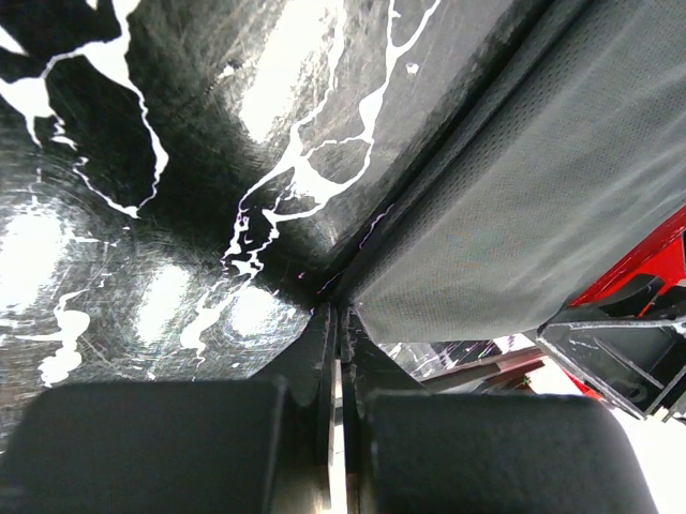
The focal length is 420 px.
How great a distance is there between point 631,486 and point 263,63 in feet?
0.24

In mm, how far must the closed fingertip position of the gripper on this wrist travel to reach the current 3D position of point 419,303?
38

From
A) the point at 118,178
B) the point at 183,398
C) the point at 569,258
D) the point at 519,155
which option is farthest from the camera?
the point at 569,258

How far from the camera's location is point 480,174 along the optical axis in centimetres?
12.0

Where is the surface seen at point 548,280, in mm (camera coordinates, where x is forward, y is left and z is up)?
(222, -109, -10)

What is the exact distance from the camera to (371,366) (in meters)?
0.09

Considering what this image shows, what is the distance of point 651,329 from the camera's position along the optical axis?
273mm

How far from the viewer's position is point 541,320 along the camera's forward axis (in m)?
0.27

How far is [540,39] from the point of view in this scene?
9.7cm

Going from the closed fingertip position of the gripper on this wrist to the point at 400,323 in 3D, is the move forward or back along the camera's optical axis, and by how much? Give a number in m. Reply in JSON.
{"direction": "forward", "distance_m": 0.025}

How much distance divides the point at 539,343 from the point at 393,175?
0.807 feet

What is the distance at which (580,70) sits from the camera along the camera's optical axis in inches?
4.22

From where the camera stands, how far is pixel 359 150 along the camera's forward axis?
0.326 ft

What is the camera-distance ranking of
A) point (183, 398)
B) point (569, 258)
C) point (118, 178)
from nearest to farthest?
1. point (183, 398)
2. point (118, 178)
3. point (569, 258)

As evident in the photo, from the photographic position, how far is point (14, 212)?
2.72 inches

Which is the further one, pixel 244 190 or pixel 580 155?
pixel 580 155

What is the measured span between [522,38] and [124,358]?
130 mm

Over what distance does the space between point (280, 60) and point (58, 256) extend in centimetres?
5.6

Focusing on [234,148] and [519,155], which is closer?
[234,148]

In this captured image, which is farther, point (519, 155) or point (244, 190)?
point (519, 155)

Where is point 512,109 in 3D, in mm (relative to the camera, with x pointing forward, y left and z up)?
(109, -44, 40)

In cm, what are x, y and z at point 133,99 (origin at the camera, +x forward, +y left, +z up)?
(6.5, 3.3, 2.6)

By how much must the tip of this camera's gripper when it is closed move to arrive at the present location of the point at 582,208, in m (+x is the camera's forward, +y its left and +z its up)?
(0.026, -0.102, 0.042)

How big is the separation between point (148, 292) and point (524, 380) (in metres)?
0.59

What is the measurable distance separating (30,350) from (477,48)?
12.2cm

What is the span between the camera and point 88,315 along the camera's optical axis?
3.72 inches

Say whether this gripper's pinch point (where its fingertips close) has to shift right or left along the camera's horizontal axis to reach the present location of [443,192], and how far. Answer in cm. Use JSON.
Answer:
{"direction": "right", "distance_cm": 3.0}
